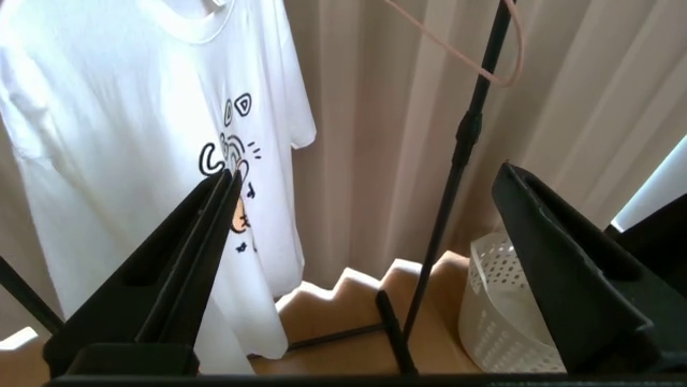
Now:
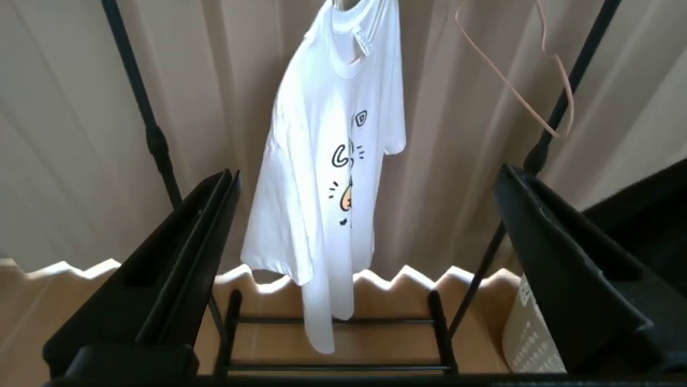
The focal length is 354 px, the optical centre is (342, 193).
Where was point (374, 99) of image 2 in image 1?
[257, 77]
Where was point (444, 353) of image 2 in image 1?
[402, 360]
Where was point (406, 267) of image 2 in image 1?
[347, 269]
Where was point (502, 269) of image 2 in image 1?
[447, 251]
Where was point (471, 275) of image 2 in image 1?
[419, 265]
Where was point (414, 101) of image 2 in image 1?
[317, 78]
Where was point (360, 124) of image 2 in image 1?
[243, 112]
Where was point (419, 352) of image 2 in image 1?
[374, 365]
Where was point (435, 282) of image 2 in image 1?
[380, 280]
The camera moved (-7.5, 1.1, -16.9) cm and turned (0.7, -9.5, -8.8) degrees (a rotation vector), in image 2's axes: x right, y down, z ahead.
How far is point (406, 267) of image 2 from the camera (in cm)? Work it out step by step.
Match in image 1: (347, 269)
Lens distortion: small
Corrected for the turn = (347, 269) rotated by (-0.7, 9.5, 8.8) degrees = (394, 279)
Disparity in x = 394 − 406 = -12 px
Pixels from centre = 394 − 342 = 52 px
Depth = (focal length × move right − pixels from centre × move ahead) ÷ disparity = (354 × (-7.5) − 52 × (-16.9)) ÷ (-12) = (-2655 − (-878.8)) ÷ (-12) = -1776.2 ÷ (-12) = 148.0 cm
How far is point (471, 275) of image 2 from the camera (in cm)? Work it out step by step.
Match in image 1: (419, 265)
Lens distortion: small
Corrected for the turn = (419, 265) rotated by (-0.7, 9.5, 8.8) degrees = (470, 289)
Disparity in y = 289 − 275 = 14 px
Pixels from centre = 289 − 193 = 96 px
Depth = (focal length × move down − pixels from centre × move ahead) ÷ disparity = (354 × 1.1 − 96 × (-16.9)) ÷ 14 = (389.4 − (-1622.4)) ÷ 14 = 2011.8 ÷ 14 = 143.7 cm
